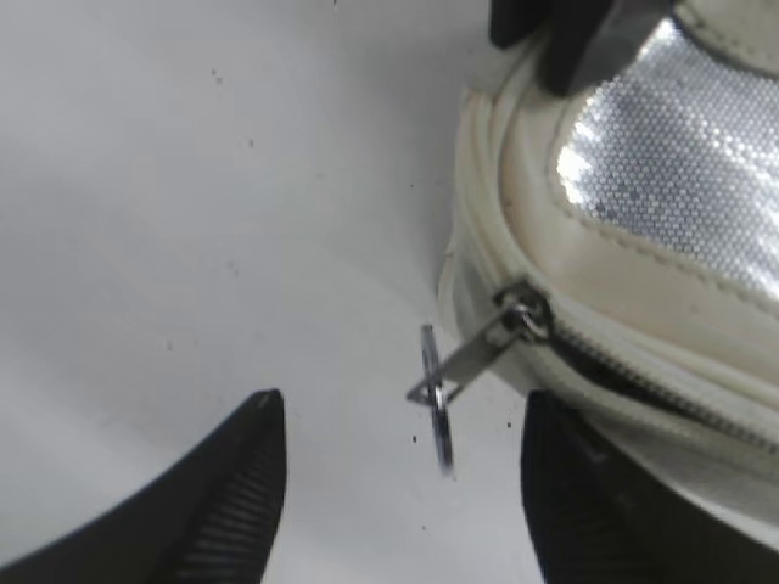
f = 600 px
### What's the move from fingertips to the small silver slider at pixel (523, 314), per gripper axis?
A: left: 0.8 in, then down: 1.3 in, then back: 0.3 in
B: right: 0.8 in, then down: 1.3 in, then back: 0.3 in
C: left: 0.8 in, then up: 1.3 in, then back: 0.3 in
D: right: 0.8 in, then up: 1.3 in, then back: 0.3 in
D: right: 0.8 in, then up: 1.3 in, then back: 0.3 in

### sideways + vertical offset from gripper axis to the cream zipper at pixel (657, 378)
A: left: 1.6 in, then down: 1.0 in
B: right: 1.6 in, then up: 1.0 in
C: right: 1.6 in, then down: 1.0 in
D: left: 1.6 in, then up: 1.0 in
B: right: 1.6 in, then up: 1.0 in

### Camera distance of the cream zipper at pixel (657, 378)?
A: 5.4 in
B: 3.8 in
B: 3.8 in

